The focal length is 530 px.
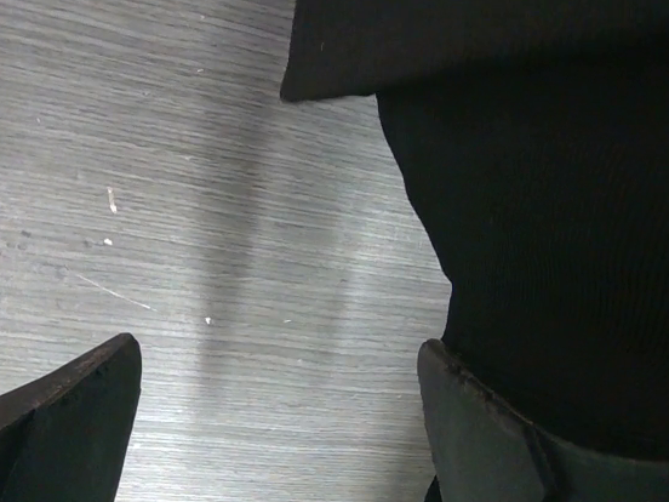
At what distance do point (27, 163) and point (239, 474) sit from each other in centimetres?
17.9

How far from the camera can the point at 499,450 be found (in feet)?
0.310

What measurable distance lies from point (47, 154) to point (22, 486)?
158 mm

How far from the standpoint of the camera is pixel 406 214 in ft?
0.805

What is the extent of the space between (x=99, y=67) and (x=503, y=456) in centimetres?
18.9

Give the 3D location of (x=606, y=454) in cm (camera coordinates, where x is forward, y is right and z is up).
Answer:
(6.8, 3.4, -2.6)

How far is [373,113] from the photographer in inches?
8.97

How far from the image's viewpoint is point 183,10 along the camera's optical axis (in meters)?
0.196

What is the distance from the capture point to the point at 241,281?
0.234 m

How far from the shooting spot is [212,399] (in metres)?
0.246

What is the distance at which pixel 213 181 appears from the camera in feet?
0.714

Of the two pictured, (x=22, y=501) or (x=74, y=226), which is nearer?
(x=22, y=501)

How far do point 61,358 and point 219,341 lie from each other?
71 millimetres

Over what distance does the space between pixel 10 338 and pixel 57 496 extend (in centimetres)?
15.6

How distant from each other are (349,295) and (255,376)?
0.197 feet

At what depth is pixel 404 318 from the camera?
0.261 meters

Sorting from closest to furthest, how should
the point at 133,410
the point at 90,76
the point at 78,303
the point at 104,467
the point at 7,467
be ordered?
the point at 7,467 < the point at 104,467 < the point at 133,410 < the point at 90,76 < the point at 78,303

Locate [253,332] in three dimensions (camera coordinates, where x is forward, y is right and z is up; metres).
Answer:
(0.242, -0.038, -0.038)

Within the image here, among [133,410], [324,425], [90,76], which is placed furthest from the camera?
[324,425]

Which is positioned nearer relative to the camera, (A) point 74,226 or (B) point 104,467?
(B) point 104,467

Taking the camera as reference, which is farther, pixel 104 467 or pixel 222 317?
pixel 222 317

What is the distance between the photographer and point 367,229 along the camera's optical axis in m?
0.243

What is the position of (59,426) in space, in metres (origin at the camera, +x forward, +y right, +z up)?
(0.087, -0.048, -0.031)
